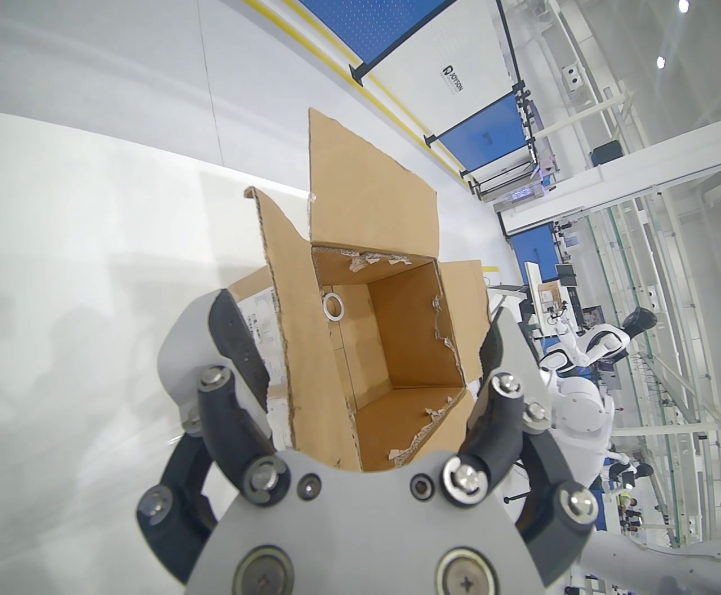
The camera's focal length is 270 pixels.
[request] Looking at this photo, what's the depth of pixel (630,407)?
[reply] About 466.1 centimetres.
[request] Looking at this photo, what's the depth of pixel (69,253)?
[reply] About 23.6 centimetres.
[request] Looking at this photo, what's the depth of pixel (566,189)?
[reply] About 464.0 centimetres.
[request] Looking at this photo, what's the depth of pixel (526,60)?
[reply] About 434.8 centimetres.
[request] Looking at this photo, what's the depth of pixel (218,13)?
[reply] About 116.2 centimetres.
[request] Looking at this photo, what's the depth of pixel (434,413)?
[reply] About 37.7 centimetres.
